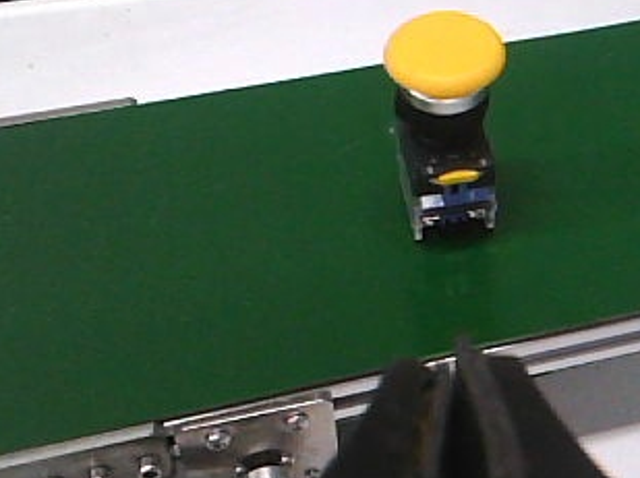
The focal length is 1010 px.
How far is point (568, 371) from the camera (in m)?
0.348
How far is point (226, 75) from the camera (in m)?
0.525
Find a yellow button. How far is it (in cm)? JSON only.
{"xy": [448, 52], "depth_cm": 30.3}
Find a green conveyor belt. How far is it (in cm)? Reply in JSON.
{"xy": [181, 257], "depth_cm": 35.6}
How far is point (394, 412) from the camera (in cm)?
10.3
